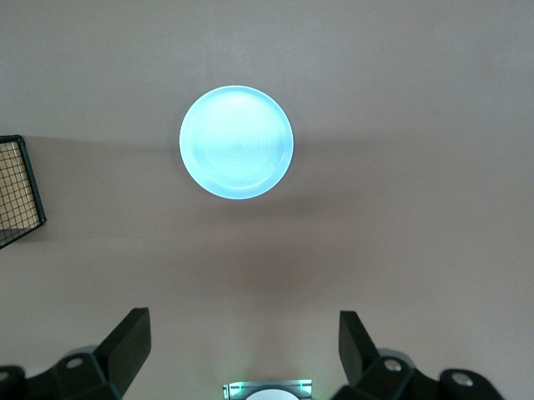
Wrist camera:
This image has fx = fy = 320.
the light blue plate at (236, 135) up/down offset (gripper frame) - up by 4.9 in
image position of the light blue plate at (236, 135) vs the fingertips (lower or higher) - higher
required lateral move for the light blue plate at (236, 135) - left
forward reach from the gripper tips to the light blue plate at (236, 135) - 15.5 in
